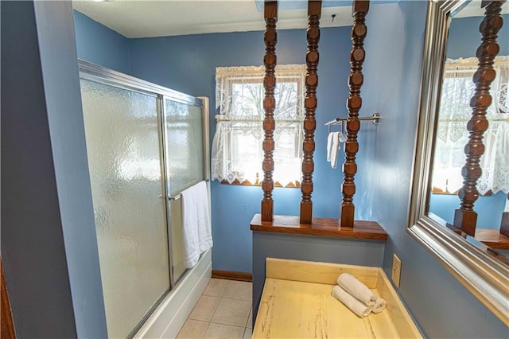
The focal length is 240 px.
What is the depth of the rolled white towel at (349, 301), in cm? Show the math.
Endpoints: (332, 289), (368, 315)
True size ≈ 18.8 cm
Apparent size = √((368 - 332)² + (315 - 289)²) = 44 px
Distance from the camera = focal length · true size / apparent size = 240 · 18.8 / 44 = 102.5 cm
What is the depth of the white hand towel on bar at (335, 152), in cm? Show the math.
Endpoints: (337, 131), (332, 168)
True size ≈ 22.4 cm
Apparent size = √((337 - 332)² + (168 - 131)²) = 37 px
Distance from the camera = focal length · true size / apparent size = 240 · 22.4 / 37 = 145.3 cm
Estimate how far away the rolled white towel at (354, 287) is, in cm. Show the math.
Endpoints: (338, 275), (375, 303)
True size ≈ 19.8 cm
Apparent size = √((375 - 338)² + (303 - 275)²) = 46 px
Distance from the camera = focal length · true size / apparent size = 240 · 19.8 / 46 = 103.3 cm
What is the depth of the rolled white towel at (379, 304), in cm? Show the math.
Endpoints: (382, 298), (376, 313)
True size ≈ 6.8 cm
Apparent size = √((382 - 376)² + (313 - 298)²) = 16 px
Distance from the camera = focal length · true size / apparent size = 240 · 6.8 / 16 = 102.0 cm
